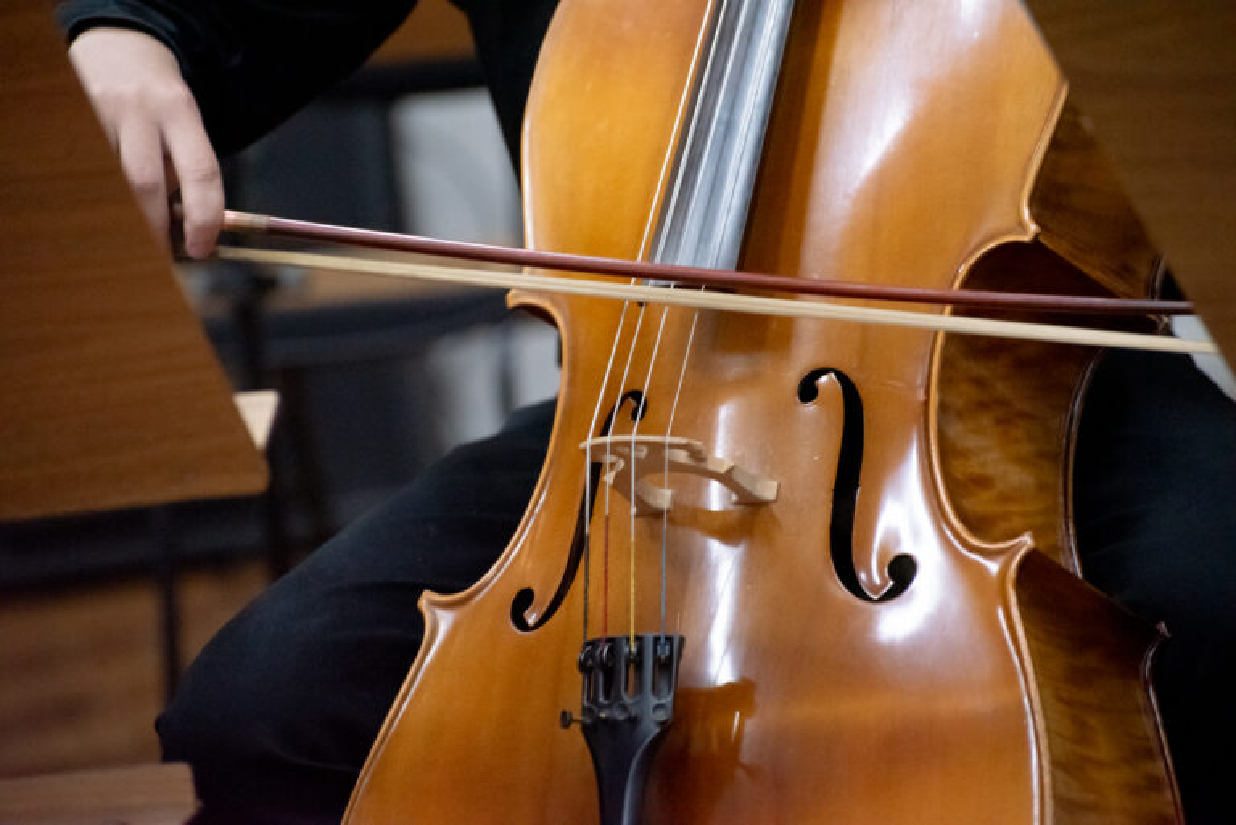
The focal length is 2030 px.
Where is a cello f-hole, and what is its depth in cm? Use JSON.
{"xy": [850, 491], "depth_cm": 111.6}
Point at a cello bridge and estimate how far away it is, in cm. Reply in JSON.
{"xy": [675, 462], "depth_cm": 111.1}
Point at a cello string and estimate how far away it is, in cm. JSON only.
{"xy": [589, 455], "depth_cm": 115.4}
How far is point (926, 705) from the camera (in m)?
1.017
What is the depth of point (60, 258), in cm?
103.9
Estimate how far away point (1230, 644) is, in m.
1.172
